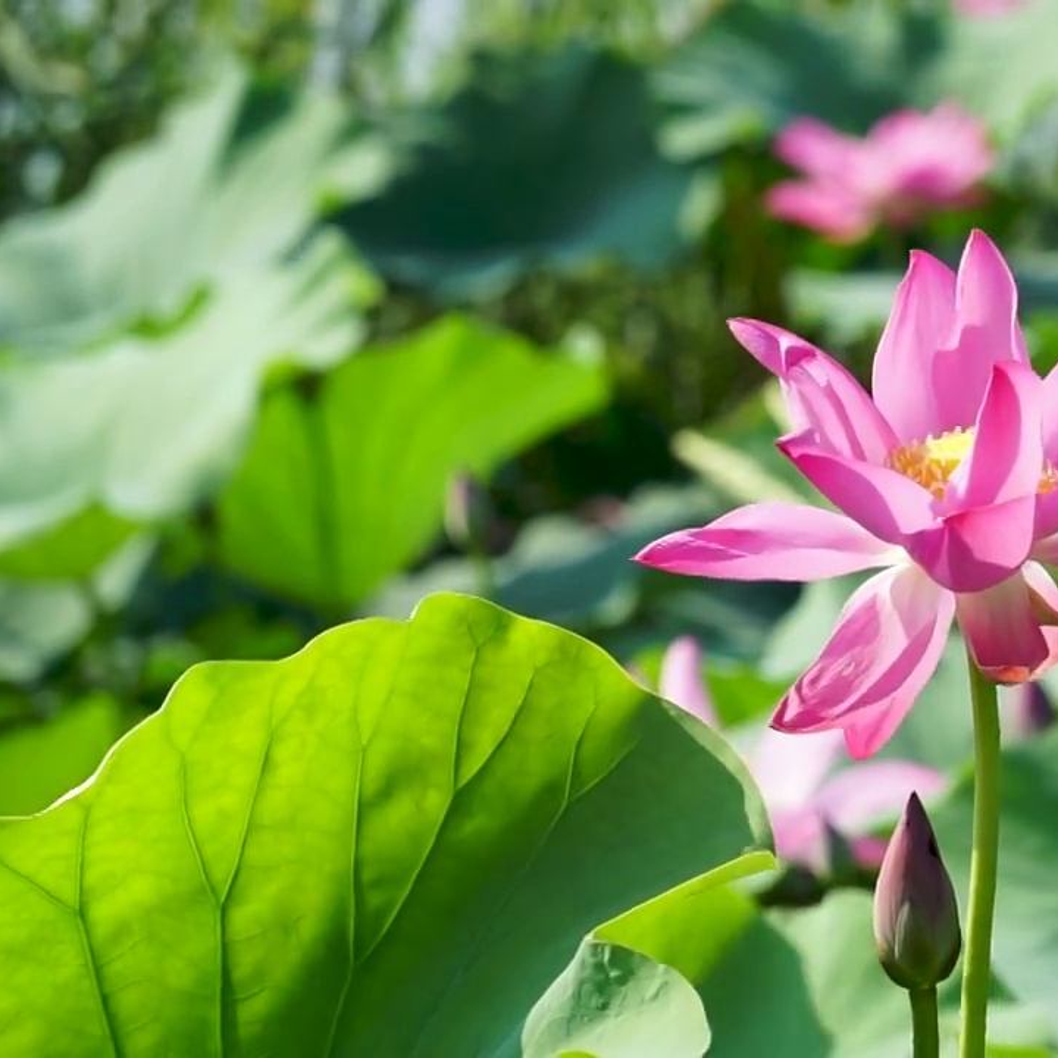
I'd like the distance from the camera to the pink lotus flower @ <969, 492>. 98.0 cm
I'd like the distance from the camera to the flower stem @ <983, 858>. 99.3 cm
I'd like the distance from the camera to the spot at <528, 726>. 114.4 cm
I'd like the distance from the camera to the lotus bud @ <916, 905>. 101.2 cm
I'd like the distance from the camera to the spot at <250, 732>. 113.0 cm
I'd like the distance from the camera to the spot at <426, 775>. 114.8 cm
